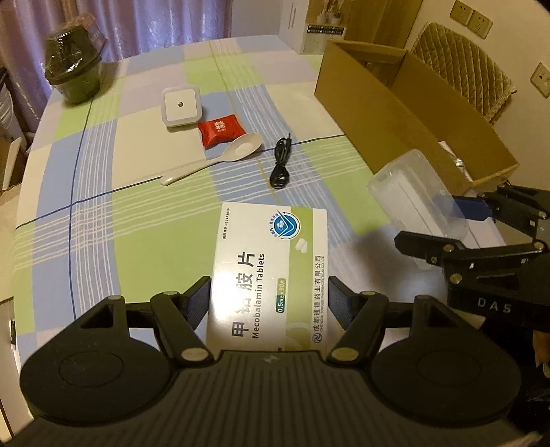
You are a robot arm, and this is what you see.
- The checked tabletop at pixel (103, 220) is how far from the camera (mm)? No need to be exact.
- Looks like 288 mm.
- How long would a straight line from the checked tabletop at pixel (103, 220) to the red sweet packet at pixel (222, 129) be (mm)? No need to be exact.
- ~214 mm
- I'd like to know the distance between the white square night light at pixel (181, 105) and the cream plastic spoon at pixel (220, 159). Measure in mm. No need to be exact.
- Looks like 115 mm.
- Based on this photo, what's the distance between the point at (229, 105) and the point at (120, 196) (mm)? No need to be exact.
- About 244 mm.
